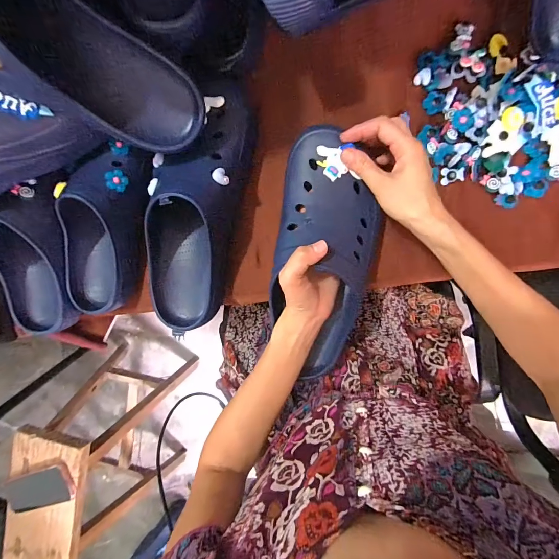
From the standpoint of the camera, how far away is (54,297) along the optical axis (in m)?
0.43

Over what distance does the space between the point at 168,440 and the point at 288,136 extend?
1242 millimetres

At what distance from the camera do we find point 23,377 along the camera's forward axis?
128.1cm

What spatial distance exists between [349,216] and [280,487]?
27.5 cm

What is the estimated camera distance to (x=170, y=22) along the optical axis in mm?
309

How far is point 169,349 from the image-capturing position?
1.19 meters

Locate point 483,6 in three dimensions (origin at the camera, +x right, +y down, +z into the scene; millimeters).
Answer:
(233, -310, 360)

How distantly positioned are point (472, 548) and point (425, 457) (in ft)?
0.27

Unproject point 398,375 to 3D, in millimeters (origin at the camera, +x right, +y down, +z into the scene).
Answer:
(165, 133, 436)

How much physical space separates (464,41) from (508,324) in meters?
0.33

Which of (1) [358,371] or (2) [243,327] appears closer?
(1) [358,371]

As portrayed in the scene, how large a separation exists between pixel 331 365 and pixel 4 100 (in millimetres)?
438

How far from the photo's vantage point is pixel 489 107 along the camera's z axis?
0.36 meters

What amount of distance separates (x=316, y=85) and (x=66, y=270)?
1.339 ft

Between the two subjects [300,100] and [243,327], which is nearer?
[300,100]

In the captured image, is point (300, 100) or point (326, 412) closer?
point (326, 412)

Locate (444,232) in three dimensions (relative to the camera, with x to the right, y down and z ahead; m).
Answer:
(0.160, -0.045, 0.304)

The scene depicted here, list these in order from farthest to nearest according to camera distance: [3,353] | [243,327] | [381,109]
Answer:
[3,353], [243,327], [381,109]

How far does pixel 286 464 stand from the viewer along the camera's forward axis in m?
0.29

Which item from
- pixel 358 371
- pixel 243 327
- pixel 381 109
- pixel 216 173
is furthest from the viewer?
pixel 243 327

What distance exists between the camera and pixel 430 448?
0.29 metres

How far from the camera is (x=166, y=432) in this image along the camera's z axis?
123.4 cm

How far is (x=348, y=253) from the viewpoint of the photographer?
1.134ft
